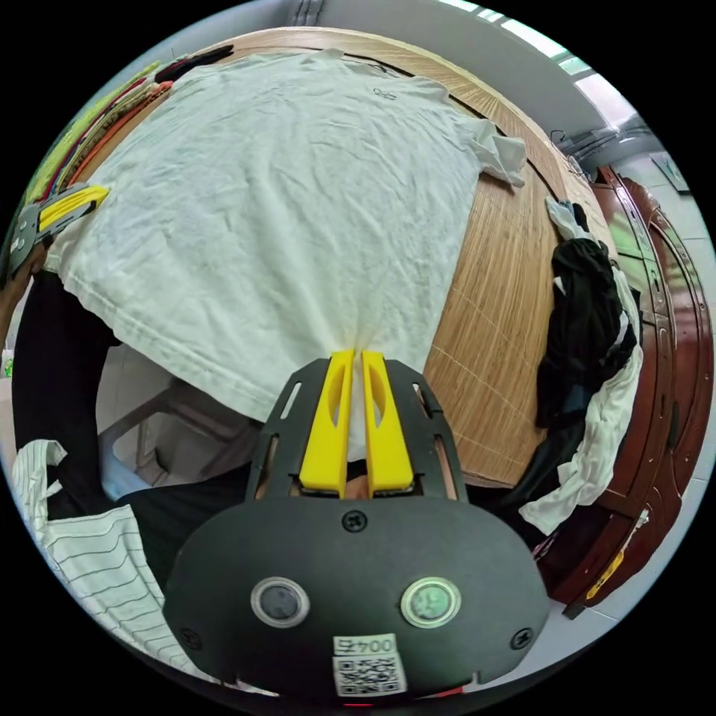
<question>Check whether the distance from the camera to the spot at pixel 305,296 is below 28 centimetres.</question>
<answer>yes</answer>
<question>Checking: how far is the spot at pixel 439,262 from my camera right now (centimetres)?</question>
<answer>In this image, the depth of the spot at pixel 439,262 is roughly 21.5 centimetres.</answer>
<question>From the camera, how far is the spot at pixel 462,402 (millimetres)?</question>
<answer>From the viewpoint of this photo, the spot at pixel 462,402 is 232 millimetres away.</answer>
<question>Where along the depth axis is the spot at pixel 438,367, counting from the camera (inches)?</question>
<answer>The camera sees the spot at pixel 438,367 at a depth of 8.7 inches.</answer>
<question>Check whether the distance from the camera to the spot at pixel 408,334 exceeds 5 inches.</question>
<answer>yes</answer>
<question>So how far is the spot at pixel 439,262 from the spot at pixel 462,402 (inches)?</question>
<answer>The real-world distance between the spot at pixel 439,262 and the spot at pixel 462,402 is approximately 6.6 inches.</answer>
